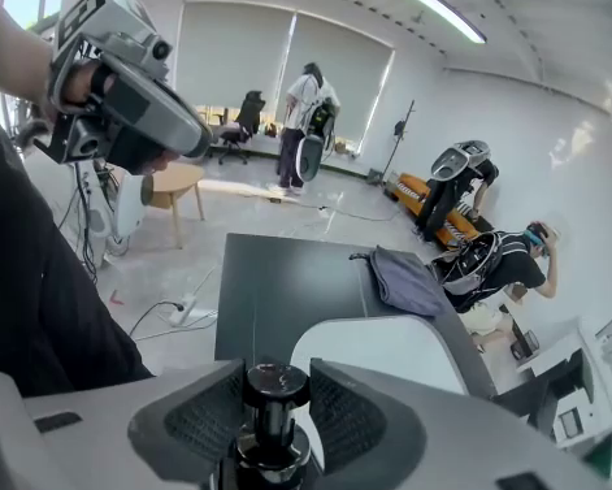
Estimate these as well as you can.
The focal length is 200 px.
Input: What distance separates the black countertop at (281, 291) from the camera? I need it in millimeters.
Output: 283 millimeters
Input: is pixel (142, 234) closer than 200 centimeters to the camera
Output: yep
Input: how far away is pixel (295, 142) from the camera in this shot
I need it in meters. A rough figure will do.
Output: 2.12 meters
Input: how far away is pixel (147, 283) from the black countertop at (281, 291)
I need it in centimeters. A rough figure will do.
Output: 110 centimeters
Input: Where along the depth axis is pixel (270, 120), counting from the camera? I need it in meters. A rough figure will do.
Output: 2.94 meters
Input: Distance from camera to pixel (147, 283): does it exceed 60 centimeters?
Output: yep
